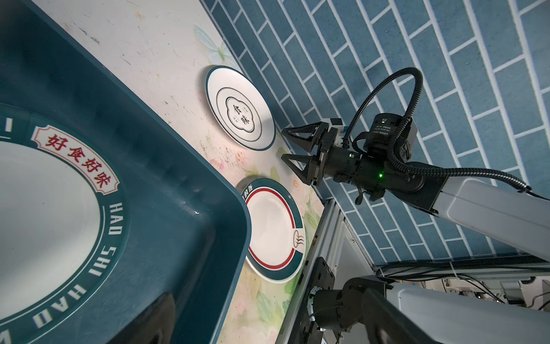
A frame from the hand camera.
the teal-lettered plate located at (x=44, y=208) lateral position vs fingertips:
Left 189 millimetres
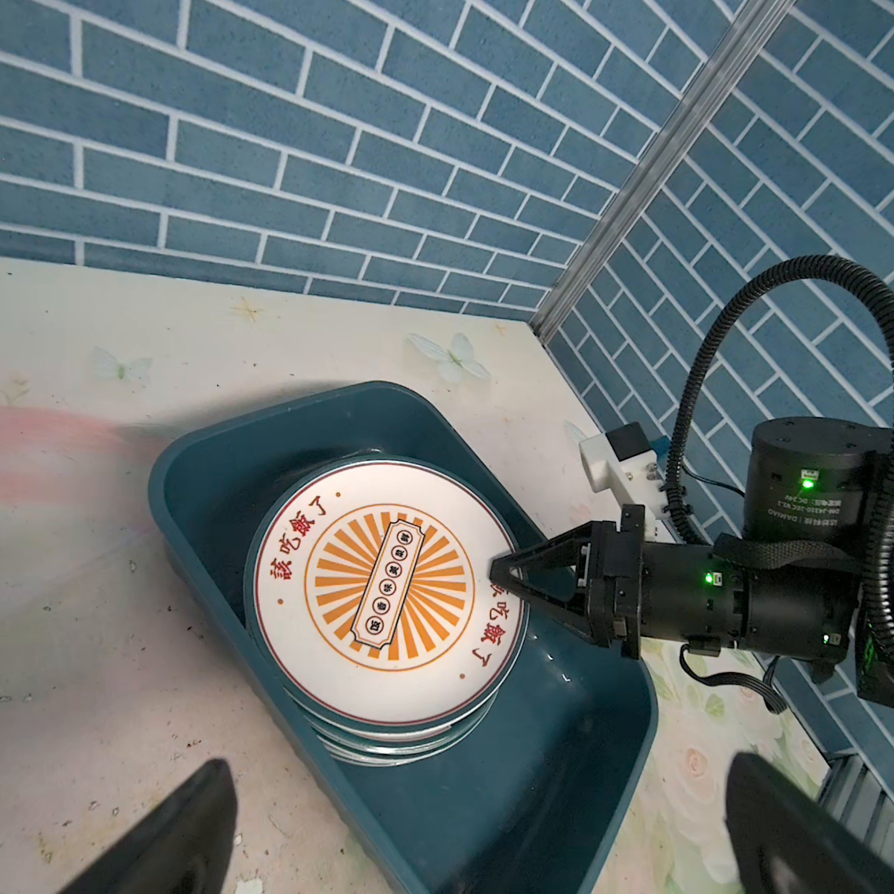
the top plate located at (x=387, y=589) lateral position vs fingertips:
Left 57 millimetres
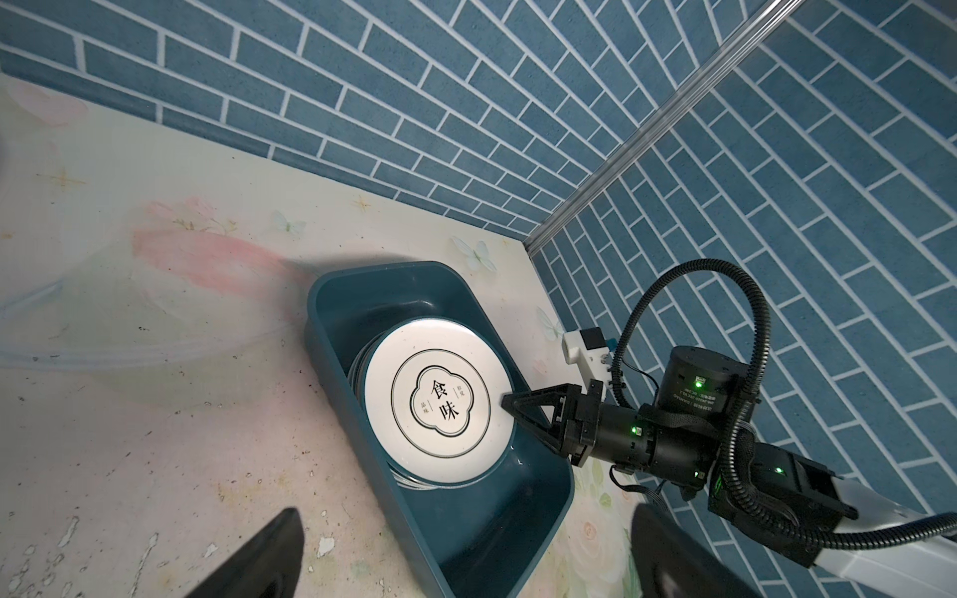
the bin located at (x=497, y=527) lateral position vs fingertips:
Right 43 millimetres
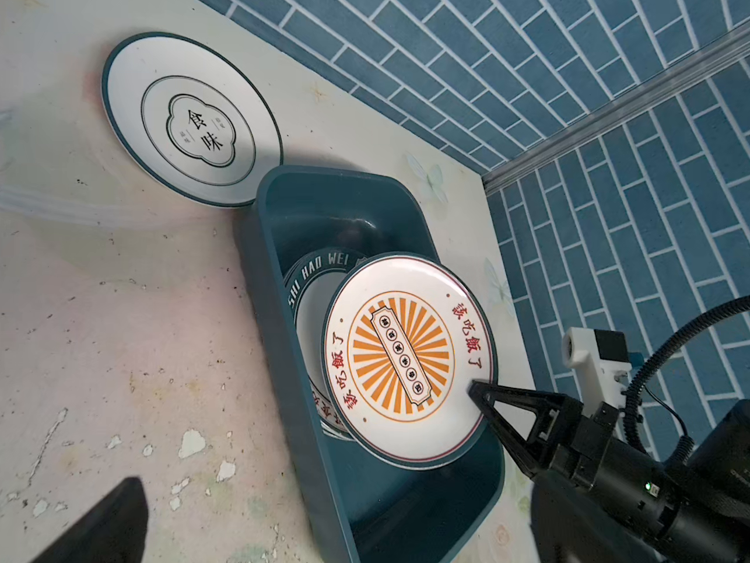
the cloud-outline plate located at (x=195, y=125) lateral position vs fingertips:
Left 139 millimetres
